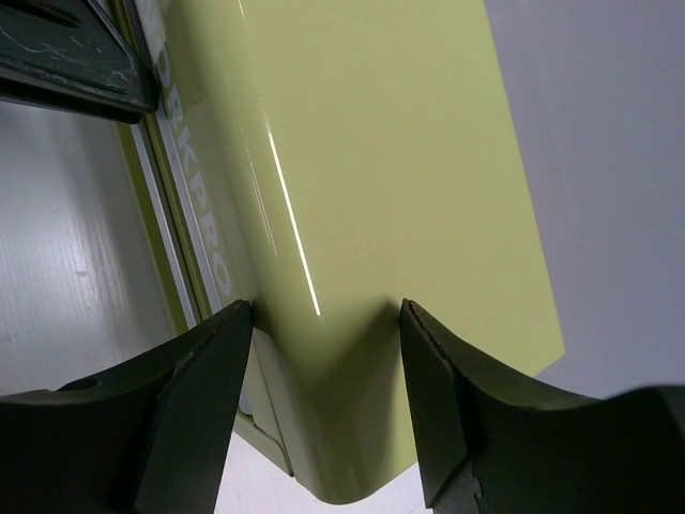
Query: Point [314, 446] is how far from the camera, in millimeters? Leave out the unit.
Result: 138
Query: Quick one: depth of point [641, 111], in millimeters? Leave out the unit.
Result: 471
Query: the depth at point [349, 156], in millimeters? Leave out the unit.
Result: 145
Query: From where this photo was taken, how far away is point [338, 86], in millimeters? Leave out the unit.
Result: 145
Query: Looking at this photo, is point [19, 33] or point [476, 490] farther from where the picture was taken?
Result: point [19, 33]
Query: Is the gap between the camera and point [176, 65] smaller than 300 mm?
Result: Yep.
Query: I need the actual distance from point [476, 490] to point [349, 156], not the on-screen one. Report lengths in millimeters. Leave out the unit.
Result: 108
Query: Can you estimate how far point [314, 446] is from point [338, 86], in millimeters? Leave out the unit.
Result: 122
